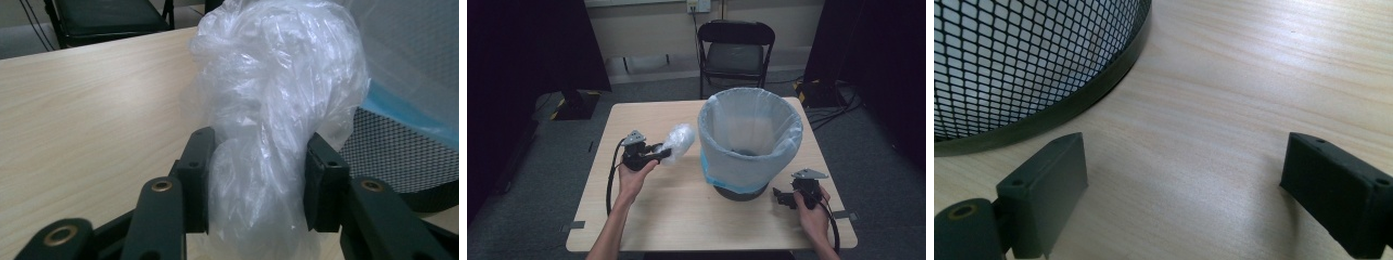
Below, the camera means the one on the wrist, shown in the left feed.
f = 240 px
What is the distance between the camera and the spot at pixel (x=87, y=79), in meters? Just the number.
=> 0.297
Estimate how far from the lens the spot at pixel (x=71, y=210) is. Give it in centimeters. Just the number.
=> 18.8
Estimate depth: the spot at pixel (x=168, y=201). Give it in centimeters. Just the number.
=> 6.2
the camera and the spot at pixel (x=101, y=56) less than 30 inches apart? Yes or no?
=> yes
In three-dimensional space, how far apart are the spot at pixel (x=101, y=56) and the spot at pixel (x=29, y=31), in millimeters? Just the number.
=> 1254
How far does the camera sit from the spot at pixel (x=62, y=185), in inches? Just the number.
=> 7.9
